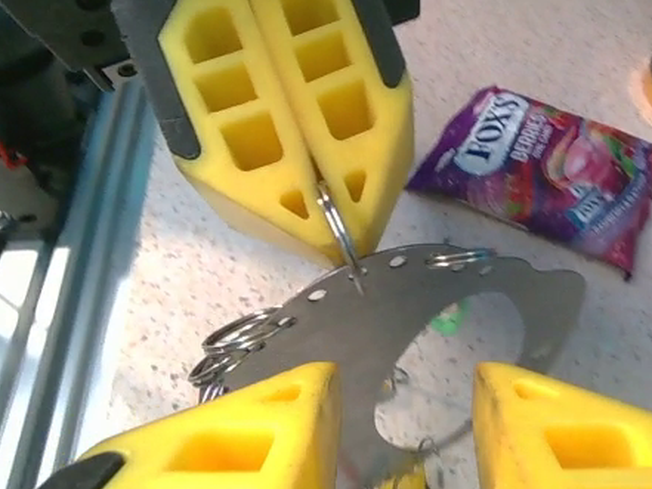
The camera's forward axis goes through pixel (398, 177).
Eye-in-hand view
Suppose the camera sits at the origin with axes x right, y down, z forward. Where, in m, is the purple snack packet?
[0.112, -0.002, 0.404]
